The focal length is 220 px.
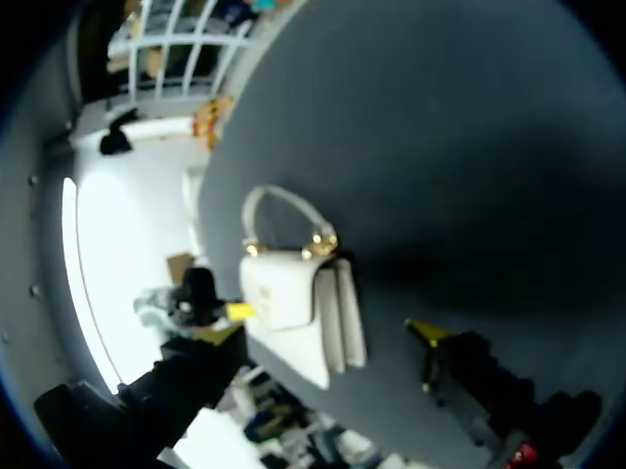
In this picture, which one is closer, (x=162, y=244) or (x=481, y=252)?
(x=481, y=252)

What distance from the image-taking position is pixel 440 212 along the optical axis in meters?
0.13

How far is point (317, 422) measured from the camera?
89.66 inches

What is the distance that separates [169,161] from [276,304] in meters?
3.06

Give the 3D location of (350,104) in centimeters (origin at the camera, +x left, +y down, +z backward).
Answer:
(-3.2, -11.5, -16.7)

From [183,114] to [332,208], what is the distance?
3.44 metres

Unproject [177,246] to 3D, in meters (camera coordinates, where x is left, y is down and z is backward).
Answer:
(1.697, 0.128, -2.358)

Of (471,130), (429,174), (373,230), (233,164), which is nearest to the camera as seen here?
(471,130)

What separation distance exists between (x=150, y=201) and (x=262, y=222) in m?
2.69

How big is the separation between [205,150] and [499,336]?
3.46 m

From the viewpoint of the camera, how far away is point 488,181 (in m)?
0.10

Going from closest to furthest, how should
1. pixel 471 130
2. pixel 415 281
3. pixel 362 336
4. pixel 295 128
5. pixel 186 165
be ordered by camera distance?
pixel 471 130
pixel 415 281
pixel 362 336
pixel 295 128
pixel 186 165

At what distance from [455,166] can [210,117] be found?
344.1 cm

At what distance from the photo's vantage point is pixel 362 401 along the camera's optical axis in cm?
22.9

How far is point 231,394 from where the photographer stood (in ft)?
7.27

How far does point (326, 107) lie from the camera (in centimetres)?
19.0

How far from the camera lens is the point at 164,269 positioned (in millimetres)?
2186

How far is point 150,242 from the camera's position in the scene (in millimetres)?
2098

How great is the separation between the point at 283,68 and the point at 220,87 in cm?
353.1

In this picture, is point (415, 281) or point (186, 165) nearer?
point (415, 281)

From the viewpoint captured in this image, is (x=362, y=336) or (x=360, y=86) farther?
(x=362, y=336)

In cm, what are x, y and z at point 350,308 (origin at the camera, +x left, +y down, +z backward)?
(-3.6, 7.2, -20.0)

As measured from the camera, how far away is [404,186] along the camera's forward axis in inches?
5.77
